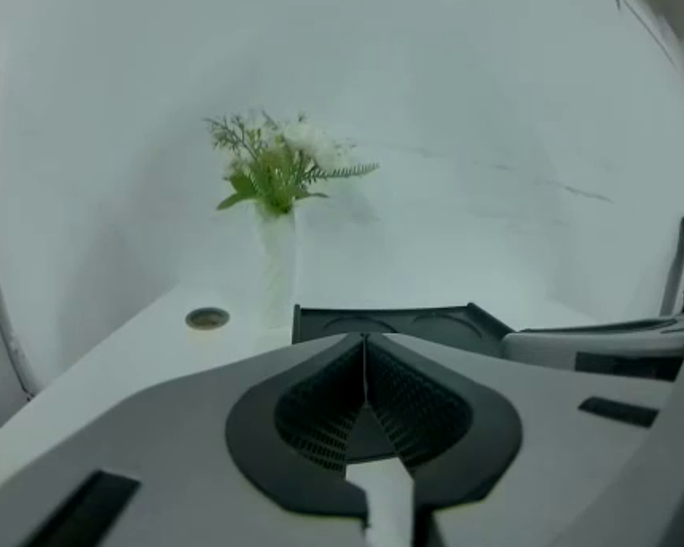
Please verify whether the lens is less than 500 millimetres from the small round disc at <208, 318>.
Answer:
Yep.
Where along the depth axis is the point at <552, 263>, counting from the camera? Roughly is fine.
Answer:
That's 495 millimetres.
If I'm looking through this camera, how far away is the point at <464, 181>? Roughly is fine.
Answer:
Close to 413 millimetres.
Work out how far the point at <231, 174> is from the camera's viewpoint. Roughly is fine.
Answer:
239 millimetres, roughly.
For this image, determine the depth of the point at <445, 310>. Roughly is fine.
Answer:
Looks like 303 millimetres.
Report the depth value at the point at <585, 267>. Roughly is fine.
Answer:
Approximately 515 millimetres.
